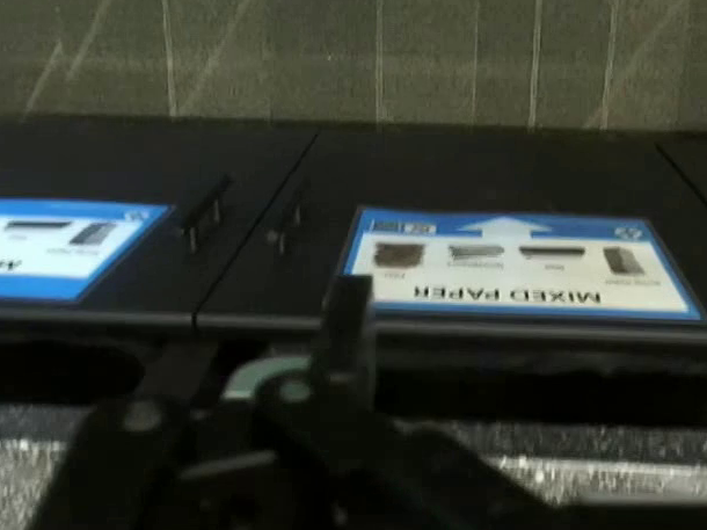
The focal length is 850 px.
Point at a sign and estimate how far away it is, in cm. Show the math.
Position in the image: (483, 263)
Opposite edges: (347, 258), (675, 270)
Span in the image = sqrt((675 - 347)^2 + (270 - 258)^2) = 328 px
True span ≈ 28.2 cm
Depth = focal length * true span / span in the image = 850 * 28.2 / 328 = 73.1 cm
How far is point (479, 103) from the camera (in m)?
1.25
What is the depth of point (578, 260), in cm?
74.2
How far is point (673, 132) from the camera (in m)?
1.25
